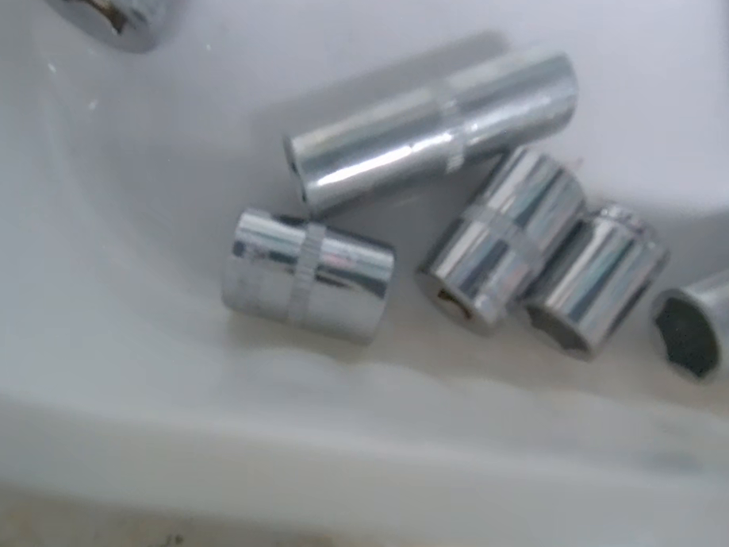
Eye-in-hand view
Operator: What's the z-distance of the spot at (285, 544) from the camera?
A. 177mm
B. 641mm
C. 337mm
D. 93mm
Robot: D.
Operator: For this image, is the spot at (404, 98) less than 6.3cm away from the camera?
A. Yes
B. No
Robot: B.
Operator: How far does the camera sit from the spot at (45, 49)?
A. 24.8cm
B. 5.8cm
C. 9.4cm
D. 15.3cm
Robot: C.
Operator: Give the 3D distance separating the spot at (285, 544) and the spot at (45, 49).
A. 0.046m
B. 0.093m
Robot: B.
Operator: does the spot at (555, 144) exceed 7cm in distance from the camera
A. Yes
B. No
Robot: A.
